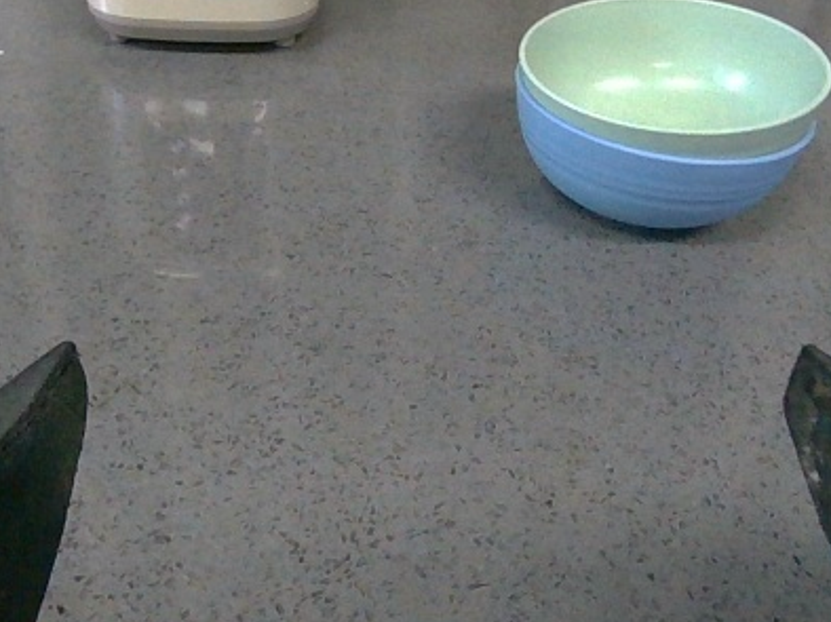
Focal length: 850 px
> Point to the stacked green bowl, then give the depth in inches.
(673, 72), 17 inches
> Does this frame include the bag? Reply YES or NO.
NO
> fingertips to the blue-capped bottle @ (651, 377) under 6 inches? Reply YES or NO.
Blue-capped bottle not visible
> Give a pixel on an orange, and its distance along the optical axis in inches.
No orange in this image
